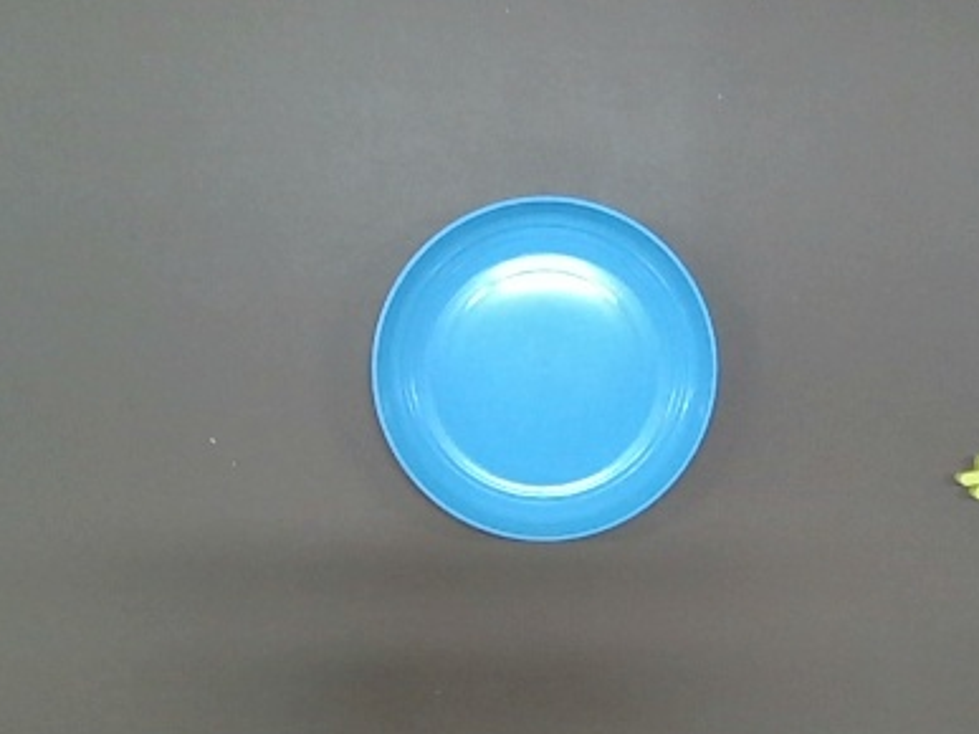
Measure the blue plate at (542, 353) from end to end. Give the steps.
Real size ~ 19.8 cm
Edge pixels: (373, 369), (717, 369)
Apparent size = 717 - 373 = 344 px
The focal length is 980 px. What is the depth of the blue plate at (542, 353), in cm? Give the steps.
Depth = focal length * real size / apparent size = 980 * 19.8 / 344 = 56.4 cm
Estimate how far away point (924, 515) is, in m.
0.610
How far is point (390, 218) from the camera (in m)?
0.573
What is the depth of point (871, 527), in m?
0.608
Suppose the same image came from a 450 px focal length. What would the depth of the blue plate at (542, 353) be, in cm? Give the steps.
Depth = focal length * real size / apparent size = 450 * 19.8 / 344 = 25.9 cm
